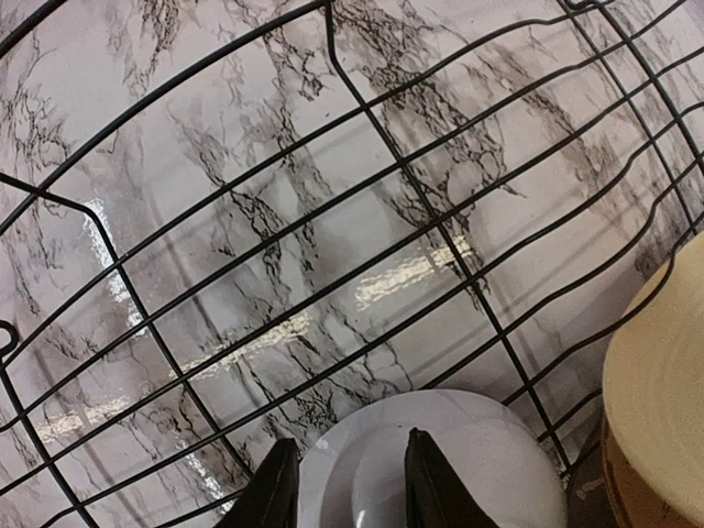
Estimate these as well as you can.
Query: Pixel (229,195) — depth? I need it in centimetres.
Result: 16.2 cm
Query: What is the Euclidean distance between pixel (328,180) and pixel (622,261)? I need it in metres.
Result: 0.159 m
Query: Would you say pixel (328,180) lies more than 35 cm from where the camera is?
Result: nope
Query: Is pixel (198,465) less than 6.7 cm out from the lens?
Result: nope
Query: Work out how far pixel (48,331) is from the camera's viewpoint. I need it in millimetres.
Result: 155 mm
